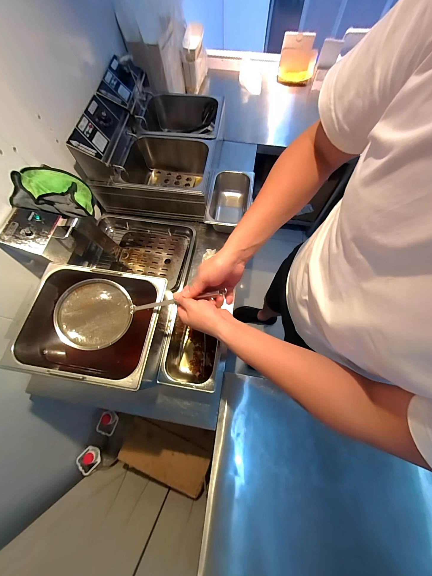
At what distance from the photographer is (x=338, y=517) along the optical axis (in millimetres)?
603

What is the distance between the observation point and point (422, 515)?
59.5 cm

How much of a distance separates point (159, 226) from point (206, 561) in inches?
39.10

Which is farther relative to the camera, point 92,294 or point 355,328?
point 92,294

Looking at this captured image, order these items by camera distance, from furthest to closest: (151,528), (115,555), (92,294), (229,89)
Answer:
(229,89) → (151,528) → (115,555) → (92,294)

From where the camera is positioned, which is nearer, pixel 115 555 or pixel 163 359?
pixel 163 359

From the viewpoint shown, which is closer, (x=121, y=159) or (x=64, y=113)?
(x=121, y=159)

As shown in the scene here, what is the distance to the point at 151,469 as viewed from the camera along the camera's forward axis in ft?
3.179

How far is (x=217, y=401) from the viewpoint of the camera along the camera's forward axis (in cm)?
65.6

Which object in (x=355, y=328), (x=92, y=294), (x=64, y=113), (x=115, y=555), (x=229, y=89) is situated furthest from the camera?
(x=229, y=89)

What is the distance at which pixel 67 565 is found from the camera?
0.640m

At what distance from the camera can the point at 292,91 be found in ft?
3.793

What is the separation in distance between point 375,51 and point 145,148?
0.856m

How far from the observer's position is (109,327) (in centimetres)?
51.6

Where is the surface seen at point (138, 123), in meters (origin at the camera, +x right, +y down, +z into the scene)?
(-0.302, -0.646, 0.826)

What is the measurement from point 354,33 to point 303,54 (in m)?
0.221

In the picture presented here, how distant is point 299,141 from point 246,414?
0.689 meters

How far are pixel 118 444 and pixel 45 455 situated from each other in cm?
34.1

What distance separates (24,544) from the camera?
2.211 ft

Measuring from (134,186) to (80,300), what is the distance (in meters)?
0.444

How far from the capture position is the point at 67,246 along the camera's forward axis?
64.4 cm

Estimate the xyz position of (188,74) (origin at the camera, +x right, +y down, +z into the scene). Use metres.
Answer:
(-0.135, -1.050, 1.027)

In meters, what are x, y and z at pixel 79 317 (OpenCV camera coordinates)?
(-0.316, 0.066, 0.506)
